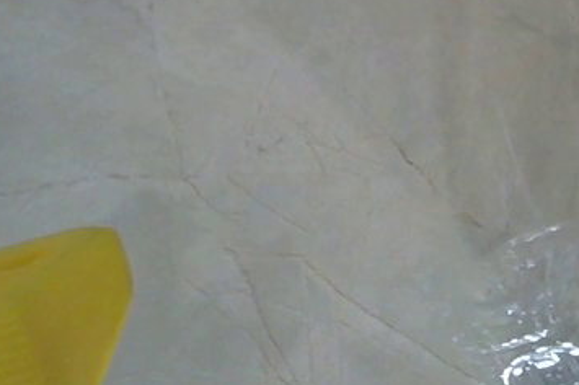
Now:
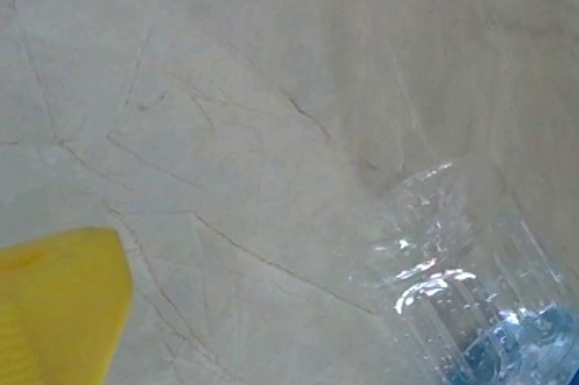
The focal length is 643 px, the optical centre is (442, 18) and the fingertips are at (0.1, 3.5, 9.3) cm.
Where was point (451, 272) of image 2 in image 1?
[563, 346]
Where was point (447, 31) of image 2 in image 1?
[555, 88]
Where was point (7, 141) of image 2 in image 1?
[140, 173]
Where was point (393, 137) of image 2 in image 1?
[498, 194]
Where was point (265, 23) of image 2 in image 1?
[378, 72]
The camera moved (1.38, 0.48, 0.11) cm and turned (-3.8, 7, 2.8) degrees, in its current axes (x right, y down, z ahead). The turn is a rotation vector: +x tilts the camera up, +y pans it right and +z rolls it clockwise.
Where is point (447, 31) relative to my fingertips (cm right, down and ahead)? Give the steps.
In image 1: (555, 88)
Lens distortion: small
Without the rotation = (555, 88) rotated by (3.8, -7, -2.8) degrees = (477, 41)
Parallax in x = 477 - 447 = 30 px
Pixels from centre = 477 - 442 = 35 px
Depth = (focal length · move right - pixels from centre · move ahead) / parallax = (643 · 1.38 - 35 · 0.11) / 30 = (887.34 - 3.85) / 30 = 883.49 / 30 = 29.4 cm
Right of the camera = (x - centre x) · depth / focal length = (447 - 442) · 29.4 / 643 = 0.2 cm
Down from the camera = (y - centre y) · depth / focal length = (31 - 18) · 29.4 / 643 = 0.6 cm
Offset = (right, down, depth) - fingertips = (0.2, 0.6, 29.4) - (0.1, 3.5, 9.3) = (0.1, -2.9, 20.1) cm
Between the fingers? no
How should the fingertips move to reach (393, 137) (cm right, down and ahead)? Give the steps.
In image 1: (498, 194)
Lens distortion: small
Without the rotation = (498, 194) rotated by (3.8, -7, -2.8) degrees = (426, 147)
Parallax in x = 426 - 393 = 33 px
Pixels from centre = 426 - 442 = -16 px
Depth = (focal length · move right - pixels from centre · move ahead) / parallax = (643 · 1.38 - (-16) · 0.11) / 33 = (887.34 - (-1.76)) / 33 = 889.1 / 33 = 26.9 cm
Right of the camera = (x - centre x) · depth / focal length = (393 - 442) · 26.9 / 643 = -2.0 cm
Down from the camera = (y - centre y) · depth / focal length = (137 - 18) · 26.9 / 643 = 5.0 cm
Offset = (right, down, depth) - fingertips = (-2.0, 5.0, 26.9) - (0.1, 3.5, 9.3) = (-2.1, 1.5, 17.6) cm
Between the fingers? no
